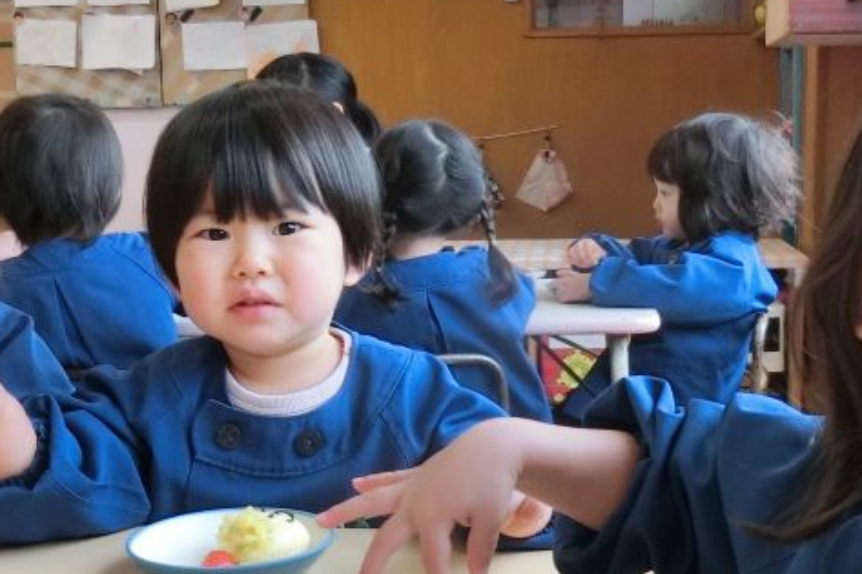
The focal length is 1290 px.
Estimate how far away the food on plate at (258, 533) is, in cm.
103.6
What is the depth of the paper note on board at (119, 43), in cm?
526.2
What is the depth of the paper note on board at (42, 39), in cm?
529.7
